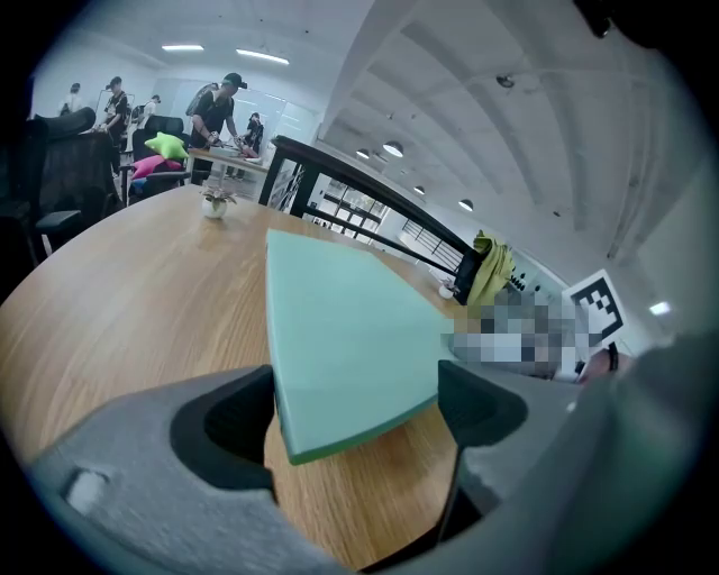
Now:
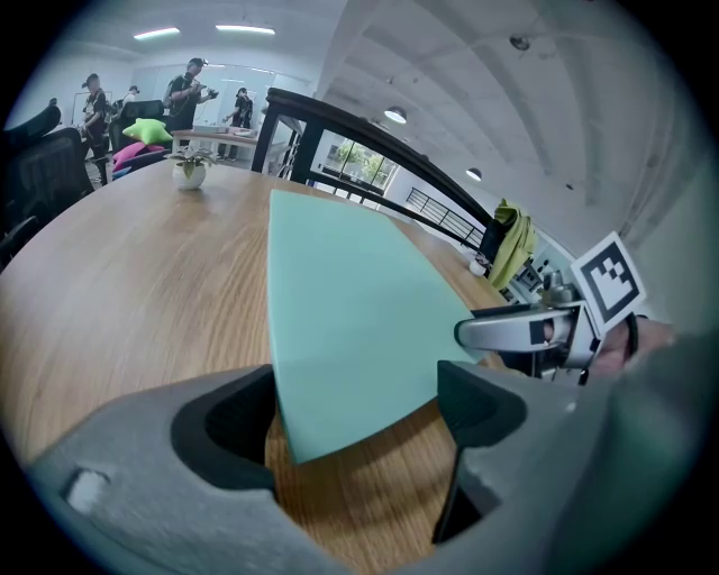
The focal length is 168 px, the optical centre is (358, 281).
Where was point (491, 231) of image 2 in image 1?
[468, 260]
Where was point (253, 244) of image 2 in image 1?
[260, 264]
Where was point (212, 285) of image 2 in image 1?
[236, 286]
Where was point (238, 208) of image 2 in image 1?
[250, 238]
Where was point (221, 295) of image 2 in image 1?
[242, 292]
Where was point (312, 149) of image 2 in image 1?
[310, 189]
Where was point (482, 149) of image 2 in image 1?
[474, 182]
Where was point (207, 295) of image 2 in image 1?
[233, 291]
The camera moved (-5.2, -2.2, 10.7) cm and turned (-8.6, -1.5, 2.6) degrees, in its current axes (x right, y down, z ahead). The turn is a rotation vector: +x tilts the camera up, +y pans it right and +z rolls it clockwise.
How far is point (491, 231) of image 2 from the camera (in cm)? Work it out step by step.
Match in image 1: (468, 260)
Lens distortion: too large to triangulate
Depth by eye ≈ 82.2 cm
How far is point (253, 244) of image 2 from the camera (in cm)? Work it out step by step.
Match in image 1: (260, 264)
Lens distortion: too large to triangulate
Depth by eye ≈ 18.3 cm
